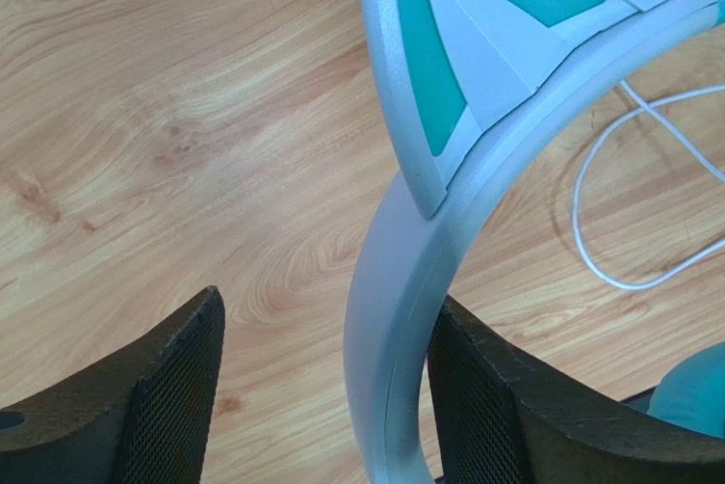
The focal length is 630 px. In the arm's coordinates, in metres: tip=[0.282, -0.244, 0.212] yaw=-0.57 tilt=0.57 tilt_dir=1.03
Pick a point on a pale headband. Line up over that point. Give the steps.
Pale headband: pixel (398, 346)
Where the gripper would land: (336, 144)
Gap right in the image ≈ 0.014 m
Gap up in the image ≈ 0.006 m (measured parallel to the ground, though from here the point appears below the landing spot)
Image right, in the arm's axes = (cos(yaw), sin(yaw)) = (cos(-0.57), sin(-0.57)) = (0.842, -0.540)
Image up, in the arm's axes = (-sin(yaw), cos(yaw)) = (0.540, 0.842)
Move = gap right × image right + gap up × image up = 0.014 × (0.842, -0.540) + 0.006 × (0.540, 0.842) = (0.015, -0.003) m
Goal = tip + move = (0.282, -0.244) + (0.015, -0.003) = (0.297, -0.247) m
Length of the move = √(0.015² + (-0.003)²) = 0.015 m
Lined up before the move (within 0.02 m)? 0.015 < 0.02, so yes
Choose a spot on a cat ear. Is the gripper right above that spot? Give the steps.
Cat ear: pixel (455, 28)
Where the gripper would land: (336, 144)
Gap right in the image ≈ 0.022 m
Gap up in the image ≈ 0.063 m
Image right, in the arm's axes = (cos(yaw), sin(yaw)) = (cos(-0.57), sin(-0.57)) = (0.842, -0.540)
Image up, in the arm's axes = (-sin(yaw), cos(yaw)) = (0.540, 0.842)
Move = gap right × image right + gap up × image up = 0.022 × (0.842, -0.540) + 0.063 × (0.540, 0.842) = (0.053, 0.041) m
Goal = tip + move = (0.282, -0.244) + (0.053, 0.041) = (0.335, -0.203) m
Length of the move = √(0.053² + 0.041²) = 0.067 m
Lined up (within 0.02 m)? 0.067 ≥ 0.02, so no
